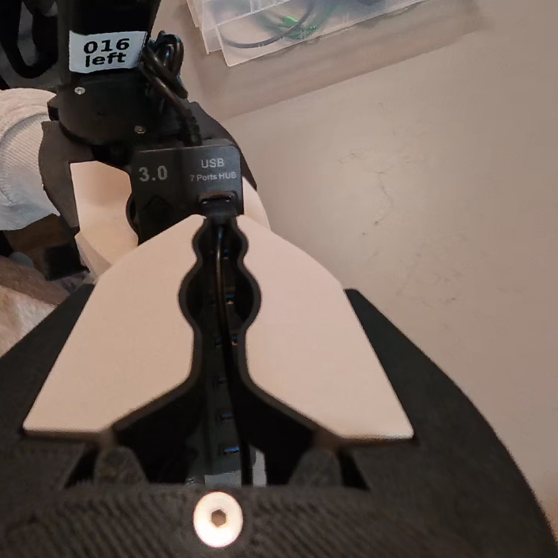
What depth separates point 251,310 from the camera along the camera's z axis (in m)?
0.097

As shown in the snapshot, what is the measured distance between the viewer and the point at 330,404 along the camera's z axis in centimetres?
7.4

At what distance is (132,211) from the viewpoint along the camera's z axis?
0.576 feet

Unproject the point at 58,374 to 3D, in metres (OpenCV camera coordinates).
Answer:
(-0.041, 0.018, 0.070)

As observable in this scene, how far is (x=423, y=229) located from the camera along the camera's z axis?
29.8cm

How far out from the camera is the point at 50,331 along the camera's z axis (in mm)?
78

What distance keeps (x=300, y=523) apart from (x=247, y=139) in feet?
1.140

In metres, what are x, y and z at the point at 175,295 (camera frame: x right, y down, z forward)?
(-0.025, 0.004, 0.091)

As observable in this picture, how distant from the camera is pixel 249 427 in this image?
0.077 metres

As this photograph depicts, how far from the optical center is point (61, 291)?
318 mm

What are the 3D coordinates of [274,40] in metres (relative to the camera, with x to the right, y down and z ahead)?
(-0.008, -0.255, 0.406)

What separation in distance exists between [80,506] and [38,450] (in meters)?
0.015

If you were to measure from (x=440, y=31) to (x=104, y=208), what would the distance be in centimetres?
39.1

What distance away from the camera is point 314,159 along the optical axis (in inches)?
13.41

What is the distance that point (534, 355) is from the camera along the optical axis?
10.00 inches
